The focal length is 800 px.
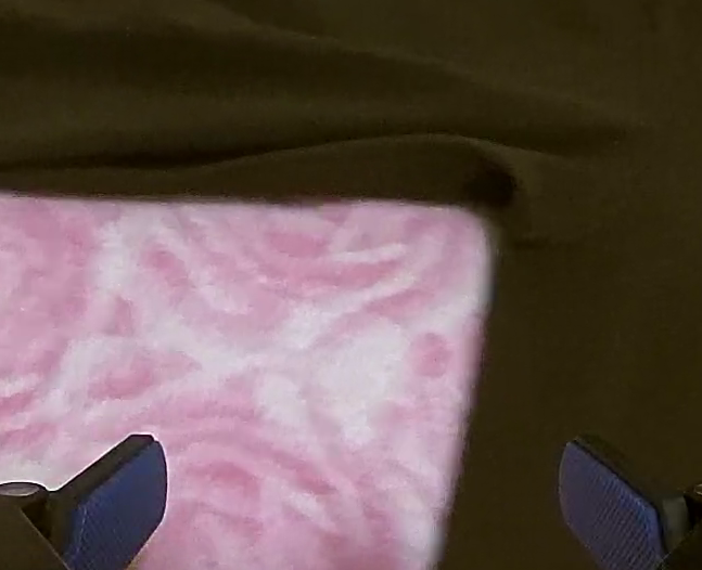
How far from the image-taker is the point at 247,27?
0.32 metres

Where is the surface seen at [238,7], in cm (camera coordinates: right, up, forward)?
(-4.7, 11.6, 32.8)

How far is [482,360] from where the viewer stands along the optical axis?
290 millimetres

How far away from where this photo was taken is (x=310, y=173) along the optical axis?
1.005 ft

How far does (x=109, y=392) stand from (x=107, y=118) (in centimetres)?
10.6

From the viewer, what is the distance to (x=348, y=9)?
0.33 m

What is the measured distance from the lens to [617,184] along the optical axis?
1.036ft

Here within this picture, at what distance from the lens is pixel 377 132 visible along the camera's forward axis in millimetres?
311

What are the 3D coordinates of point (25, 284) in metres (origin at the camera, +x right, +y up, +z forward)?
(-0.120, 0.000, 0.289)

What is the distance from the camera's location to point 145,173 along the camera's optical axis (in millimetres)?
302

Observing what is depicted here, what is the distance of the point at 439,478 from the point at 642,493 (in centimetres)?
17.4

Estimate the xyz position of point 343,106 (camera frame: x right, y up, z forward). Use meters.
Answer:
(-0.003, 0.068, 0.310)

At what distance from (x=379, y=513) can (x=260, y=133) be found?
0.15 meters

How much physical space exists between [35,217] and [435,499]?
181 millimetres

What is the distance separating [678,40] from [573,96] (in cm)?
7.1

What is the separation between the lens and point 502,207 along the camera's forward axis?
31.1cm

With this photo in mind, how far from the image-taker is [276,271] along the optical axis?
0.976 feet

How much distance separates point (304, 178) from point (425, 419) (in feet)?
0.33
